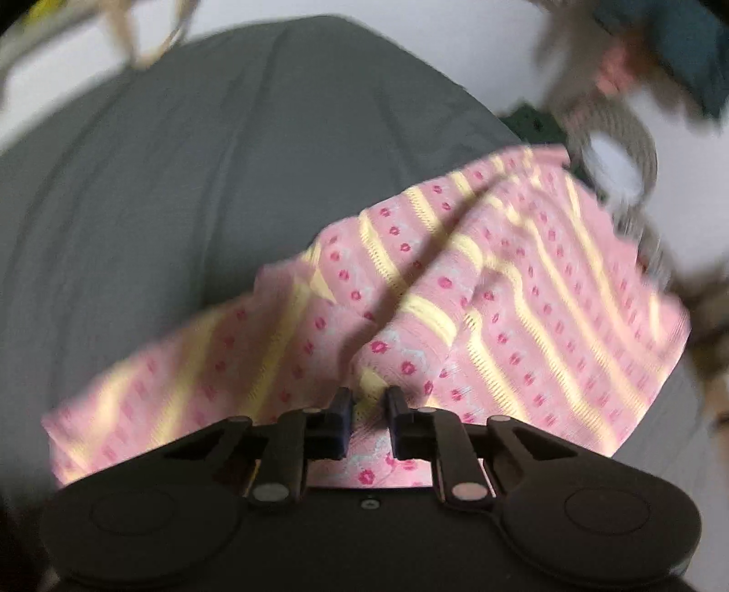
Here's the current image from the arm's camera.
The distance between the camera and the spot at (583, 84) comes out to 92.1 centimetres.
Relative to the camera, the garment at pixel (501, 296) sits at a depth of 20.6 centimetres.
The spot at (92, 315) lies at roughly 17.0 centimetres from the camera.
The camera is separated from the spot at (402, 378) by 13.6 centimetres.
